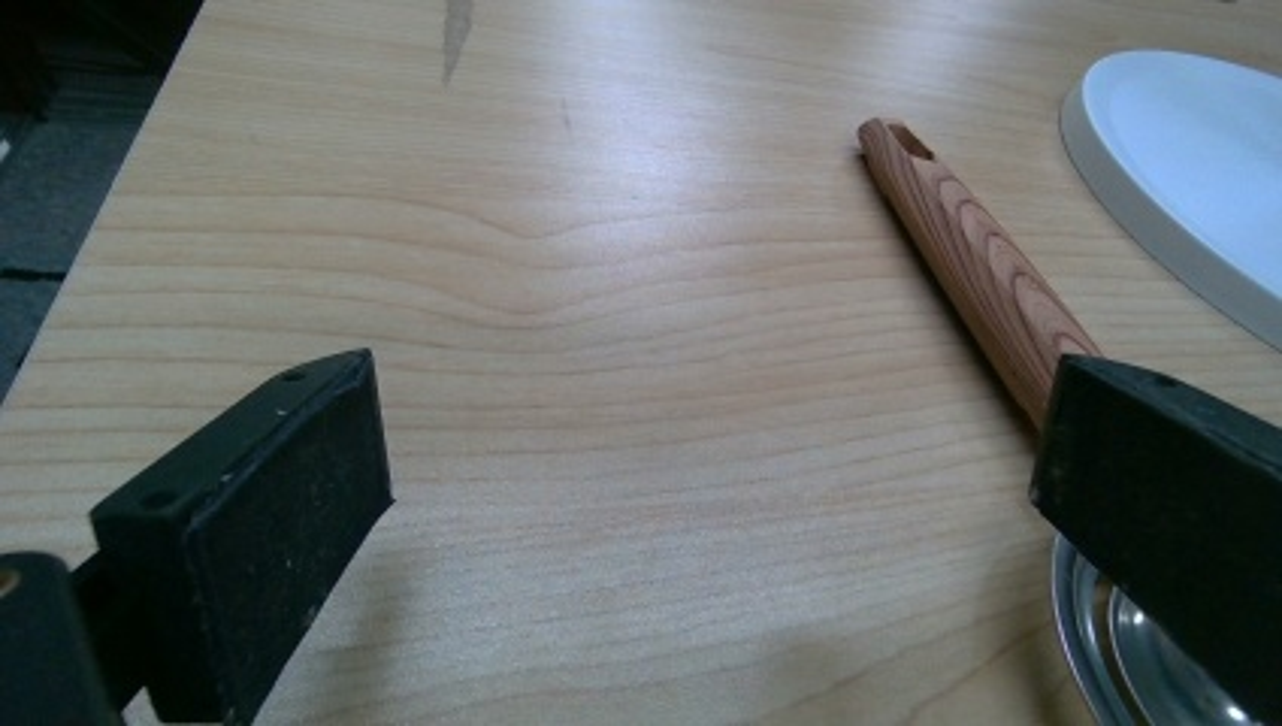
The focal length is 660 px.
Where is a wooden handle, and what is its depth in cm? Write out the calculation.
Position in the image: (1026, 328)
Edges: (941, 283), (1006, 234)
Size in the image = sqrt((1006 - 941)^2 + (283 - 234)^2) = 81 px
Actual size ≈ 2.0 cm
Depth = focal length * actual size / size in the image = 660 * 2.0 / 81 = 16.3 cm
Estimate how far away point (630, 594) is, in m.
0.112
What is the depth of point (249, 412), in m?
0.069
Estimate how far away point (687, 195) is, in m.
0.182
